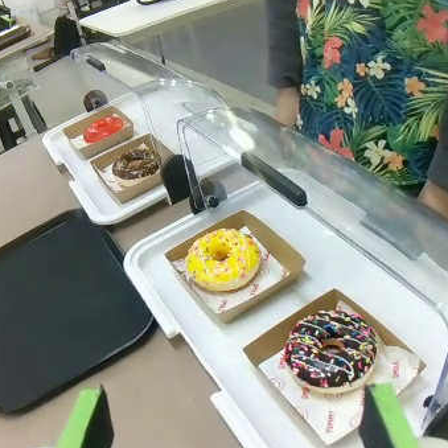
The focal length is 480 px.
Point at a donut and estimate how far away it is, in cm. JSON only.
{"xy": [332, 345], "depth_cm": 43.6}
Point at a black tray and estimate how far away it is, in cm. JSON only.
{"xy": [50, 301], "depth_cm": 65.2}
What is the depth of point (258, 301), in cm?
54.1
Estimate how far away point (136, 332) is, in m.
0.57
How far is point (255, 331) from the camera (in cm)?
52.0
